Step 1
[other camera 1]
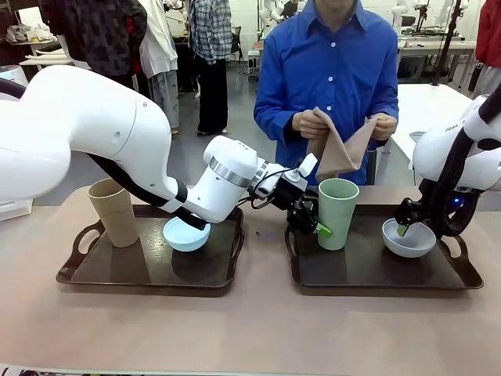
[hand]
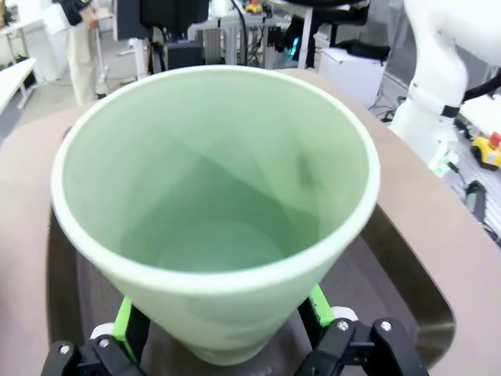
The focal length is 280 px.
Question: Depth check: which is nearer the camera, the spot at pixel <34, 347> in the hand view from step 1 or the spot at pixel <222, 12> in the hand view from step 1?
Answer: spot at pixel <34, 347> in the hand view from step 1

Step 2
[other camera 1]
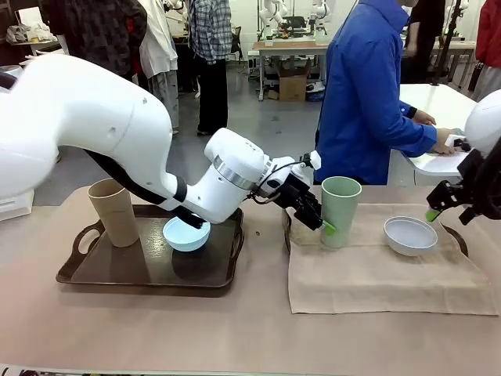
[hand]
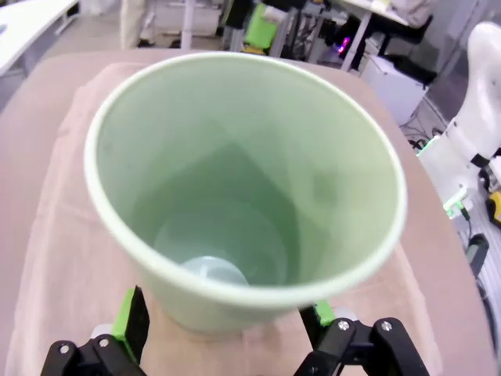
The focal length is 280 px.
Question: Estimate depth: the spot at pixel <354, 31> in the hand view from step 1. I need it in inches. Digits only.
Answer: 116.6

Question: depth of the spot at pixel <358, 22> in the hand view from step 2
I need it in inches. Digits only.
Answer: 72.5

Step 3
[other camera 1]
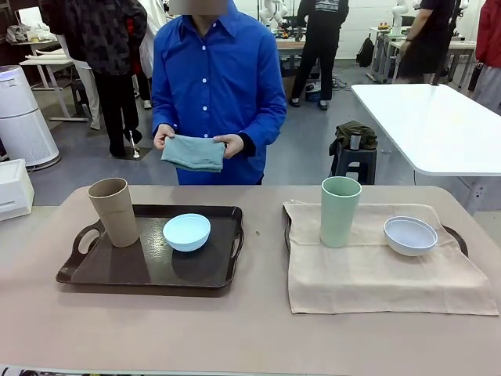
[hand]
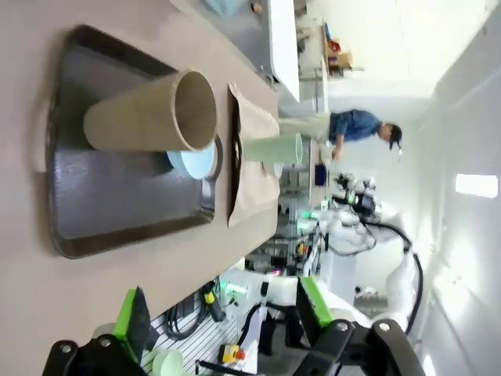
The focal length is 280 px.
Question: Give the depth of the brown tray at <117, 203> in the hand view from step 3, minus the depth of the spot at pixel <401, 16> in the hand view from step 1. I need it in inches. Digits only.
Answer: -80.8

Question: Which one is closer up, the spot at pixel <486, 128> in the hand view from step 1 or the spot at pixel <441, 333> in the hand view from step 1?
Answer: spot at pixel <441, 333> in the hand view from step 1

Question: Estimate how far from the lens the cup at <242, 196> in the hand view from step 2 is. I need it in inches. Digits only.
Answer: 5.6

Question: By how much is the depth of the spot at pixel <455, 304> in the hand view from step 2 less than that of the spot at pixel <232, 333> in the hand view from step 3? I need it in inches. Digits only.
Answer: 36.6

